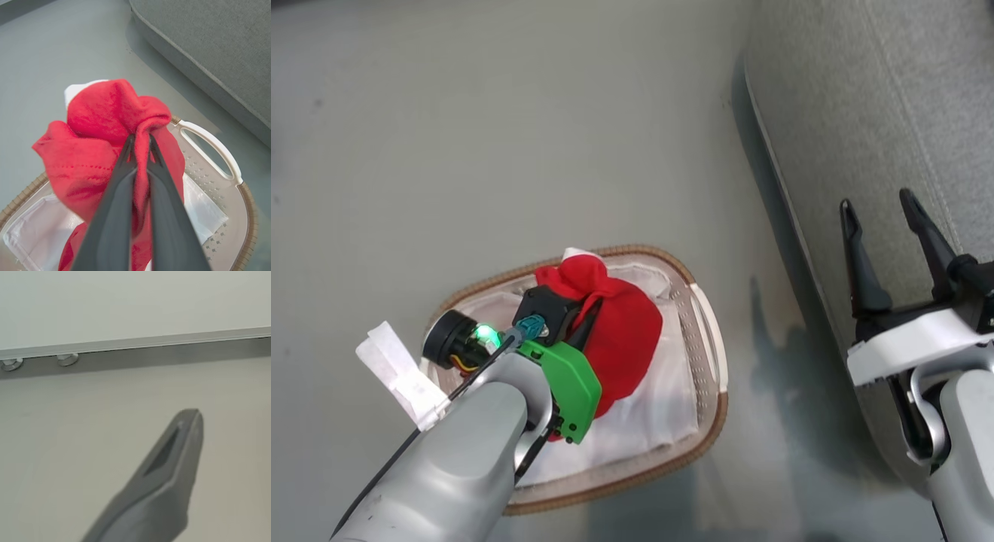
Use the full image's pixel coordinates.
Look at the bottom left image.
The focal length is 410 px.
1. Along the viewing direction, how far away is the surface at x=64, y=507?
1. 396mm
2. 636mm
2
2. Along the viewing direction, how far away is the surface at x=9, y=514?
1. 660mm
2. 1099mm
1
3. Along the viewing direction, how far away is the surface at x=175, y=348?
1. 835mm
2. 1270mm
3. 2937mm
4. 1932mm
1
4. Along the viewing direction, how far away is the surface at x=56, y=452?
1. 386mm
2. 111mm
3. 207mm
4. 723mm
4
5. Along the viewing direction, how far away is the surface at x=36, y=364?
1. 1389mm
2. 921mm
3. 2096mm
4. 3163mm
2
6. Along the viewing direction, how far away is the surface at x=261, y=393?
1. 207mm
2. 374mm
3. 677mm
3
